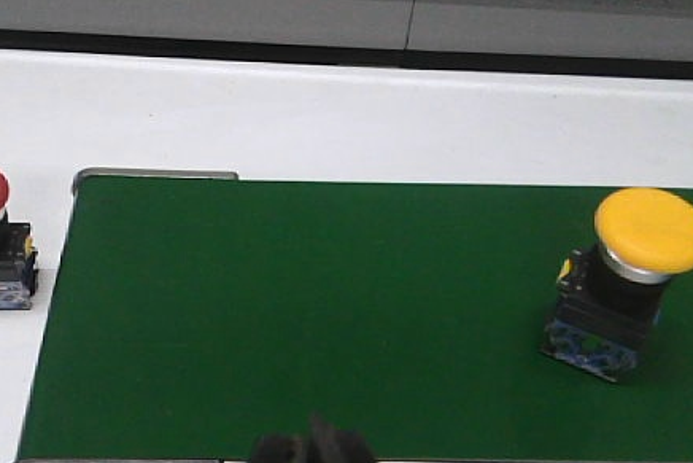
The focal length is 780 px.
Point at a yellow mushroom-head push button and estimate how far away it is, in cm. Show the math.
Location: (654, 236)
Opposite edges: (575, 364), (673, 195)
Span in pixels = sqrt((673 - 575)^2 + (364 - 195)^2) = 195 px
True span ≈ 7.6 cm
Depth = focal length * true span / span in pixels = 780 * 7.6 / 195 = 30.4 cm
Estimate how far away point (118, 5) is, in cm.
52.3
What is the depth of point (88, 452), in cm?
29.2
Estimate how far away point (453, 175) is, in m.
0.49
